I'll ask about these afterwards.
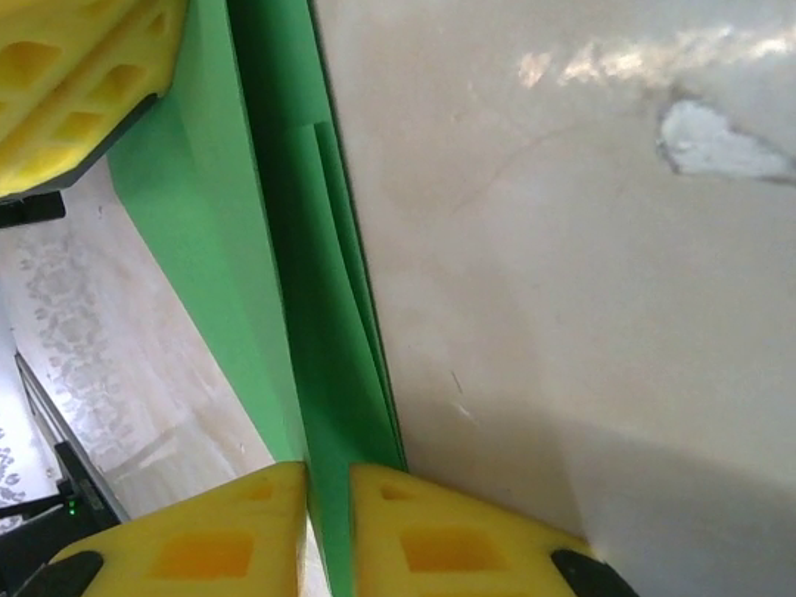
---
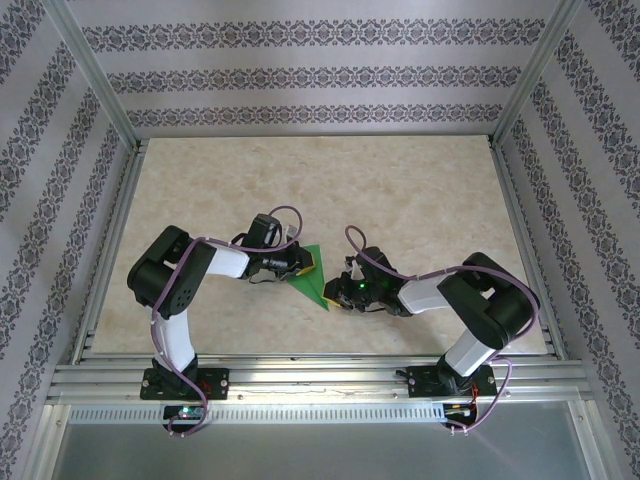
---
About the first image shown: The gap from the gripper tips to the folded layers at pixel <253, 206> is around 47 millimetres.
